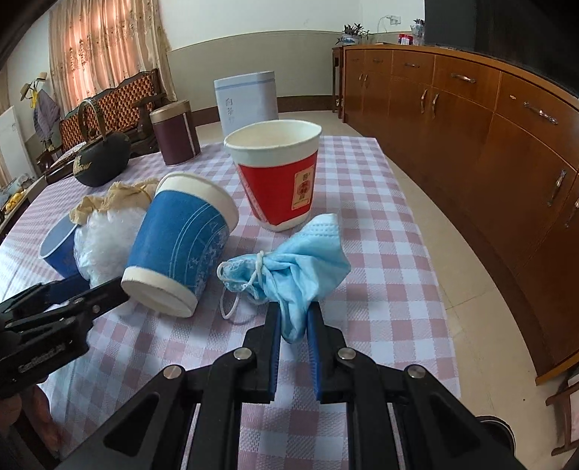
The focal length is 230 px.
Query: Say whether point (380, 319) is located less than 4 inches from the camera that shot this.
Result: No.
Query: Can you tell how far point (112, 264) is from the camera? (Unit: inches)
Result: 5.1
Query: Please report the distance between the lens and point (426, 266). (Unit: inches)
Result: 6.2
